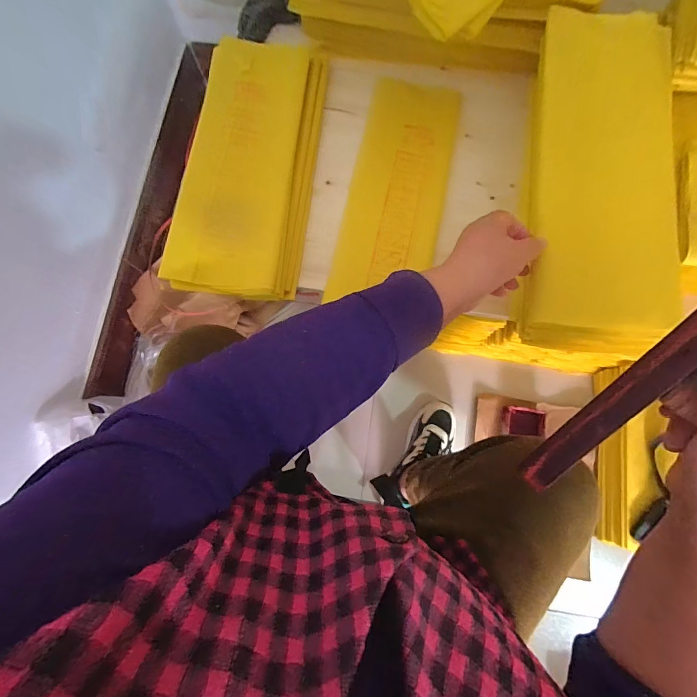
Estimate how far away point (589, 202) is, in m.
0.36
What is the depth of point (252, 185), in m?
0.45
